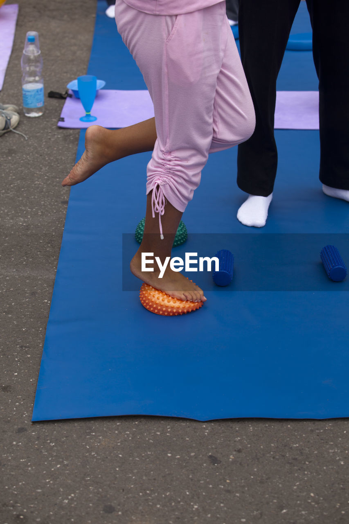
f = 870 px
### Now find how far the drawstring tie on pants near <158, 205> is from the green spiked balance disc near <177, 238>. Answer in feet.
around 1.3 ft

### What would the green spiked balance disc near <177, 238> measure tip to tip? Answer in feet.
around 0.5 ft

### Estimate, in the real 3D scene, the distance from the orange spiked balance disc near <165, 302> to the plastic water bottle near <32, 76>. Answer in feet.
around 6.0 ft

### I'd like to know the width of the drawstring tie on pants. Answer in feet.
around 0.1 ft

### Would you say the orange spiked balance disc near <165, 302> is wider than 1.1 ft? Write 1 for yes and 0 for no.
0

